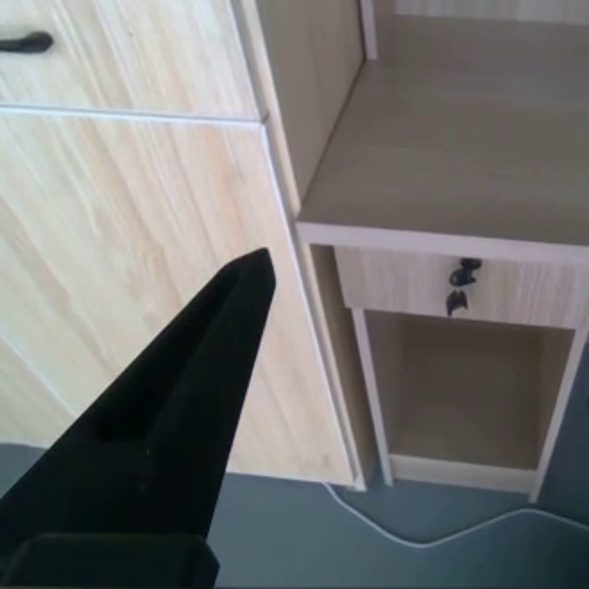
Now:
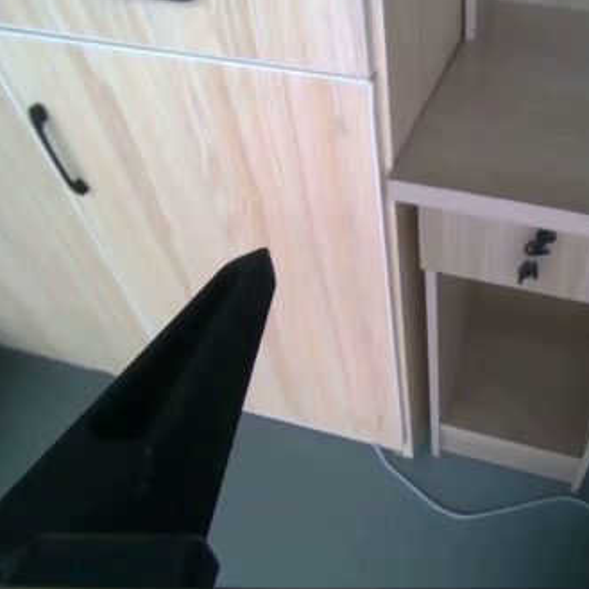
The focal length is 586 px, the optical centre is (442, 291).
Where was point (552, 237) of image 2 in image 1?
[477, 264]
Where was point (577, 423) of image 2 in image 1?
[528, 436]
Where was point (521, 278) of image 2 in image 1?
[450, 308]
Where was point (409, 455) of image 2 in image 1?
[361, 489]
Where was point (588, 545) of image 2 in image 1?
[552, 555]
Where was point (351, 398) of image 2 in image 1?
[292, 442]
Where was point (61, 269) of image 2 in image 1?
out of view
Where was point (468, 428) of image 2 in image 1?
[419, 455]
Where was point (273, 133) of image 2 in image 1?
[163, 185]
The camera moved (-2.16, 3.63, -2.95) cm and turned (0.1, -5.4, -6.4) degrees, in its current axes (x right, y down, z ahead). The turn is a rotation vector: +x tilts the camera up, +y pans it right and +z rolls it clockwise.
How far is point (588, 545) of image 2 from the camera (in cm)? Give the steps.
Match in image 1: (552, 555)
Lens distortion: small
Corrected for the turn = (552, 555) rotated by (-0.1, 5.4, 6.4) degrees = (579, 576)
Parallax in y = 576 − 545 = 31 px
Pixels from centre = 576 − 291 = 285 px
Depth = (focal length × move down − pixels from centre × move ahead) / parallax = (586 × 3.63 − 285 × (-2.95)) / 31 = (2127.18 − (-840.75)) / 31 = 2967.93 / 31 = 95.7 cm
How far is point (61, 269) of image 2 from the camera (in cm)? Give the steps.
Match in image 1: out of view, so can't triangulate
Depth by eye ≈ 82.7 cm
